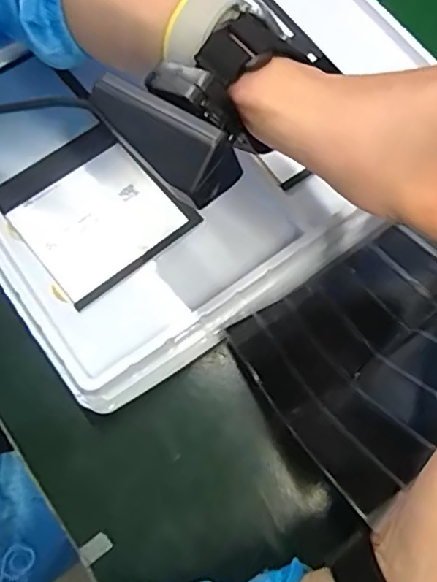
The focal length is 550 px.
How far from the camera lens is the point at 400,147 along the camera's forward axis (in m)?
0.207

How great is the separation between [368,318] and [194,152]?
0.508 feet

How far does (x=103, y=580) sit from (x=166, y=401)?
10.0 cm

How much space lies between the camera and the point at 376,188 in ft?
0.712

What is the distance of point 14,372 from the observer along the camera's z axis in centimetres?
36.4

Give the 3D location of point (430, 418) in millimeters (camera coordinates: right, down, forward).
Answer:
(110, 64, 274)

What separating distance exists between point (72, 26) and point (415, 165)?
198 mm

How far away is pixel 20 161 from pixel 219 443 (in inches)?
8.55

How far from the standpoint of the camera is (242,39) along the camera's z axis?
0.232m

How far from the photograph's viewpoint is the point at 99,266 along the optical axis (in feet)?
1.112

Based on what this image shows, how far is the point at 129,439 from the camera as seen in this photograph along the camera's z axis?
1.139ft

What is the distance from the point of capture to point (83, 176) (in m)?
0.354

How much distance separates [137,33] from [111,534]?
0.269 metres

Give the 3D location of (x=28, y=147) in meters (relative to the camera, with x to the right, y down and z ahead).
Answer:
(-0.120, -0.094, 0.364)

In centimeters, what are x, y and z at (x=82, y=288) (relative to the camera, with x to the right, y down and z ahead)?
(-7.7, -0.3, 33.5)

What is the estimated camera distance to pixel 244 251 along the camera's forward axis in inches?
13.47

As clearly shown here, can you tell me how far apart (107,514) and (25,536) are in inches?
5.12

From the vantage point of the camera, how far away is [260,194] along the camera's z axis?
348 mm
